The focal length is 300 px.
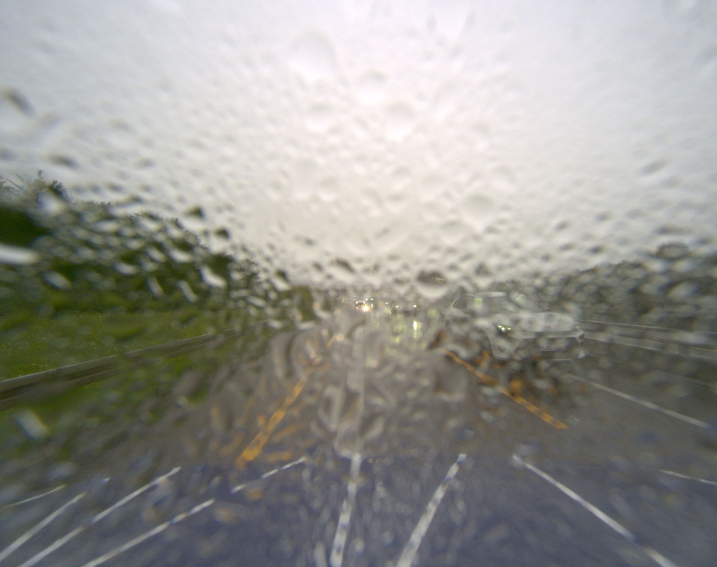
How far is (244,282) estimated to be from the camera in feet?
169

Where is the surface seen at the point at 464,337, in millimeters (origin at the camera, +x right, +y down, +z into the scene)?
(2664, 1357, 7541)

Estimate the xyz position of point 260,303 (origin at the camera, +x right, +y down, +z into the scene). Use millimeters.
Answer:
(-16606, 3405, 51353)

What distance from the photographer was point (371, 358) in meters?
8.18

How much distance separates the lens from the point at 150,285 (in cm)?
3571

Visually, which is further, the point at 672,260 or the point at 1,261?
the point at 672,260

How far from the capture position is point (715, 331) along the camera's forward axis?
36.0 ft

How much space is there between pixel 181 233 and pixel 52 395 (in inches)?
1705

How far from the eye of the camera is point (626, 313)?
14.5 metres

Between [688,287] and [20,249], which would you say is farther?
[688,287]

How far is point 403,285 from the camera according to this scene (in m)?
63.3

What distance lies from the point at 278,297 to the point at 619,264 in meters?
54.5

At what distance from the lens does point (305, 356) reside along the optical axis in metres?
8.79

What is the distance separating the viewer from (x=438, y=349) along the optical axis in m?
9.34

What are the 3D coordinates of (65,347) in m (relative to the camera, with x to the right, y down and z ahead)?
(-9.70, 2.15, 10.02)

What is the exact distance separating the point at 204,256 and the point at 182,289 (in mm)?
6956

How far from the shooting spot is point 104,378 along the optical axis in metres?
4.41

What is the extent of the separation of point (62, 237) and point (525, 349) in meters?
38.4

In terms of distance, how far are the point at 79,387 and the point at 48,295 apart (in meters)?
30.4

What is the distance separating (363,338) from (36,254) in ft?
102

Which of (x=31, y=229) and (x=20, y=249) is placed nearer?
(x=31, y=229)

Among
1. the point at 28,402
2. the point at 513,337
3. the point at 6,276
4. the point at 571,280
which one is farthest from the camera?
the point at 571,280

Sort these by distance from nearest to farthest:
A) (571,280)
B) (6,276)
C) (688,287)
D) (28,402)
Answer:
(28,402)
(6,276)
(688,287)
(571,280)
